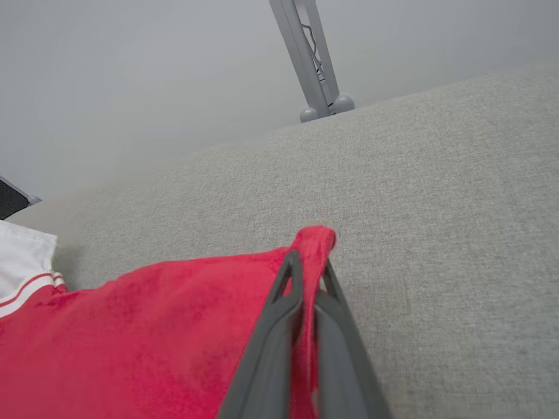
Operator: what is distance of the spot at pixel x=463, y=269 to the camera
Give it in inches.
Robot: 6 in
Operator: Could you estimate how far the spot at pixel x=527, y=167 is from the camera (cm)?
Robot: 17 cm
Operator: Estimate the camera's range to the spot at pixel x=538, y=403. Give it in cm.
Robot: 9 cm
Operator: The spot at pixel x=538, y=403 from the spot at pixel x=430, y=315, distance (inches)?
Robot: 2 in
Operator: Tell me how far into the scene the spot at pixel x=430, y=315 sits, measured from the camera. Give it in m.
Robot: 0.13 m
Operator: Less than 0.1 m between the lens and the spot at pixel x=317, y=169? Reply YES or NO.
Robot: NO
